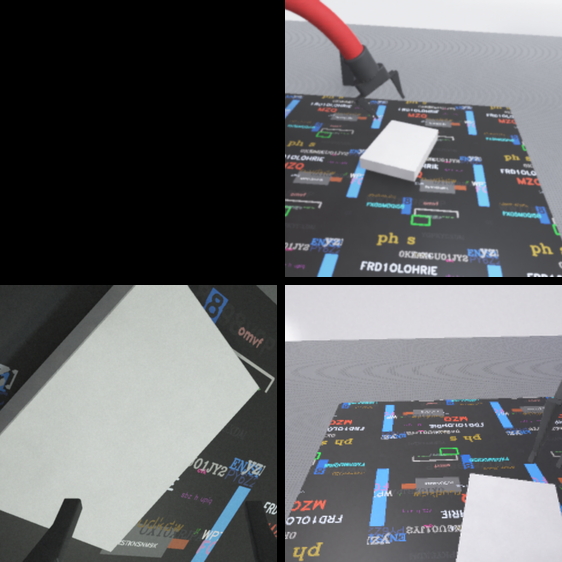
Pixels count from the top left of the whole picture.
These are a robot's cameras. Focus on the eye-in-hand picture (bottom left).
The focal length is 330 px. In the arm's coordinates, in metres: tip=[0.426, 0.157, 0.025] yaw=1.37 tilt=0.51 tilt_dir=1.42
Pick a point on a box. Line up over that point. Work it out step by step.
Box: pixel (110, 415)
Where the gripper would land: (99, 415)
Error right in the image ~ 0.009 m
Error up in the image ~ -0.002 m
Image right, in the arm's axes = (cos(yaw), sin(yaw)) = (cos(1.37), sin(1.37)) = (0.199, 0.980)
Image up, in the arm's axes = (-sin(yaw), cos(yaw)) = (-0.980, 0.199)
Move = error right * image right + error up * image up = 0.009 * (0.199, 0.980) + (-0.002) * (-0.980, 0.199) = (0.004, 0.008) m
Goal = tip + move = (0.426, 0.157) + (0.004, 0.008) = (0.430, 0.165) m
Distance to move = sqrt(0.004**2 + 0.008**2) = 0.009 m
Lined up before the move (within 0.02 m)? 0.009 < 0.02, so yes
